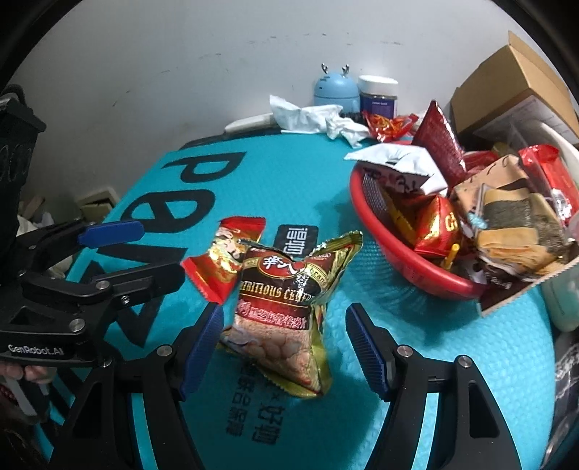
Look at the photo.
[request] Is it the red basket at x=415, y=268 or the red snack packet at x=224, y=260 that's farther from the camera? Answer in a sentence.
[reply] The red snack packet is more distant.
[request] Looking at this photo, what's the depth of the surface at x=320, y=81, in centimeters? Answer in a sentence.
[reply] It's 30.3 centimeters away.
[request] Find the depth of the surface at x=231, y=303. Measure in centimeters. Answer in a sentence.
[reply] The depth is 16.9 centimeters.
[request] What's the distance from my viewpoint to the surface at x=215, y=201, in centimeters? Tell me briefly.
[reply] Close to 26.0 centimeters.
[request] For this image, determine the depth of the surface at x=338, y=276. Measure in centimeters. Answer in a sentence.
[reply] The surface at x=338, y=276 sits about 12.7 centimeters away.
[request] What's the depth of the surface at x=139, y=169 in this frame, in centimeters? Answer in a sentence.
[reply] Its depth is about 56.0 centimeters.
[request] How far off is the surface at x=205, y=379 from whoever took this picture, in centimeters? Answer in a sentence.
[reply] Its depth is about 13.0 centimeters.
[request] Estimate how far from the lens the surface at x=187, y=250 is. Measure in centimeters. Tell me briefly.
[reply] 21.4 centimeters.
